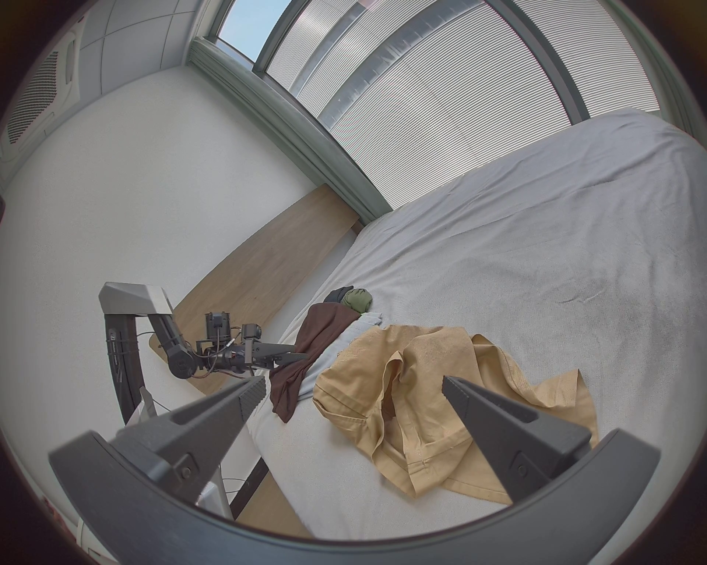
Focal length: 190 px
[request] how far apart the spot at pixel (284,409) and the spot at pixel (280,259)
(in inches)
[reply] 31.4 inches
[request] Give me the depth of the spot at pixel (386,291). (in inches)
[reply] 22.8 inches
[request] Which is further into the scene, the spot at pixel (284,409) or the spot at pixel (290,160)?
[reply] the spot at pixel (290,160)
[request] Check: the spot at pixel (280,259) nearer than 20 inches to camera? Write 1 for yes and 0 for no.
[reply] 0
[request] Estimate how far the spot at pixel (355,241) lies from the spot at pixel (400,433) in the physical scene. (in inches)
[reply] 47.9 inches
